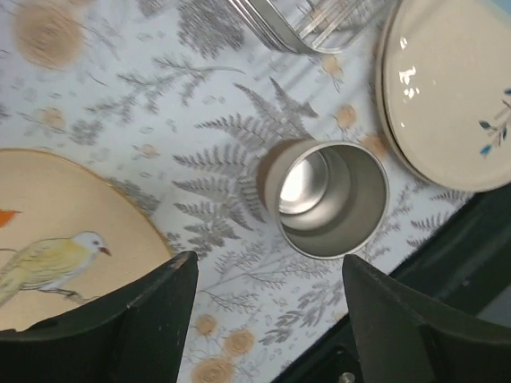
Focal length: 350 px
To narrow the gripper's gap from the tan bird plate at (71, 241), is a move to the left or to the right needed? left
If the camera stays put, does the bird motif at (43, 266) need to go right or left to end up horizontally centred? right
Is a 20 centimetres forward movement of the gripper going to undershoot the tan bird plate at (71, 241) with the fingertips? no
